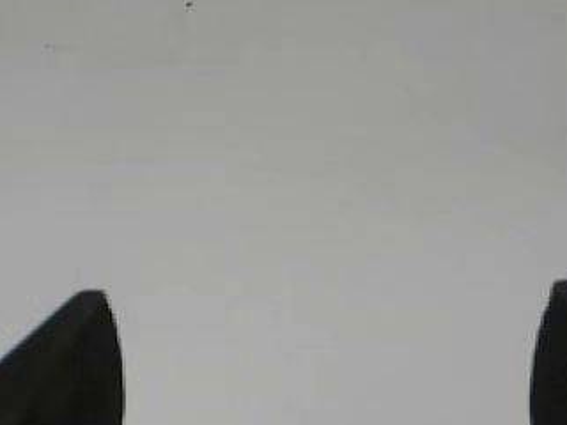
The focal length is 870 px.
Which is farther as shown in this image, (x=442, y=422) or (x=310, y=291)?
(x=310, y=291)

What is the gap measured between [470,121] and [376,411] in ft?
0.52

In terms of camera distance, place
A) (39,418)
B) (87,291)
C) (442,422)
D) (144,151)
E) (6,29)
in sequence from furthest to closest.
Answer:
(6,29) → (144,151) → (87,291) → (442,422) → (39,418)

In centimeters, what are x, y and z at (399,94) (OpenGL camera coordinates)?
(5.9, 6.0, -43.7)

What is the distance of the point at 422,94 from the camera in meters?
0.44

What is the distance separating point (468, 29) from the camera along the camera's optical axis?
1.515 ft

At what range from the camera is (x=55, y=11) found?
1.569ft

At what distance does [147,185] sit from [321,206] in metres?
0.08

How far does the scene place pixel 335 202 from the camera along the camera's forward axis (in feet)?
1.32

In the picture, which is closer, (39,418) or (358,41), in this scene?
(39,418)

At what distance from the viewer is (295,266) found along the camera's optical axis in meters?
0.38

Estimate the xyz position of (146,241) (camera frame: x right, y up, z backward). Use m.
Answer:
(-0.061, -0.013, -0.394)

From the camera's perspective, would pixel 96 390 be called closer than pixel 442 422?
Yes

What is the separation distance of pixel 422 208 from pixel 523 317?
0.07m

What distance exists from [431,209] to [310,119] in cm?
7.8

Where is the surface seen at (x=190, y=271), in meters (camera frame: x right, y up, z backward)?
(-0.040, -0.026, -0.384)

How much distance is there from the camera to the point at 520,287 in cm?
37.3

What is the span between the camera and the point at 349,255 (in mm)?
385

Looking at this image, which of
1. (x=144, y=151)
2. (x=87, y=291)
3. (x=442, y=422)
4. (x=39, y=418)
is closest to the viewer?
(x=39, y=418)

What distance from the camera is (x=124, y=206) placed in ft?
1.33

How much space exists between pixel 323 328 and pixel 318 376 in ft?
0.07

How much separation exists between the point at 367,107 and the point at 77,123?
0.470 ft

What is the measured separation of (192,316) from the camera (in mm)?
372
